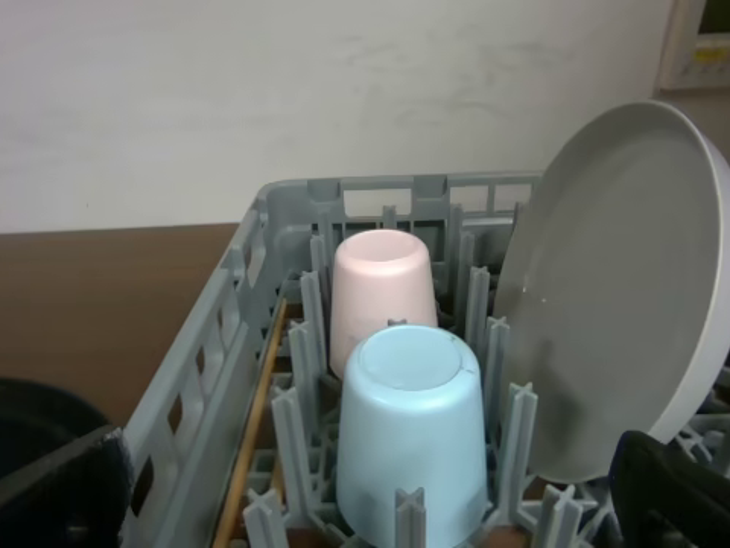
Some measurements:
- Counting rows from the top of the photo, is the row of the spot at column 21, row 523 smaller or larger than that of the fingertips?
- larger
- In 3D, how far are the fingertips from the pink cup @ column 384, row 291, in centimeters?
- 19.1 cm
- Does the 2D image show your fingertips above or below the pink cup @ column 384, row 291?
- below
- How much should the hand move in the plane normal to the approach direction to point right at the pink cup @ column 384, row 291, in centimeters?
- right 1.0 cm, down 5.7 cm
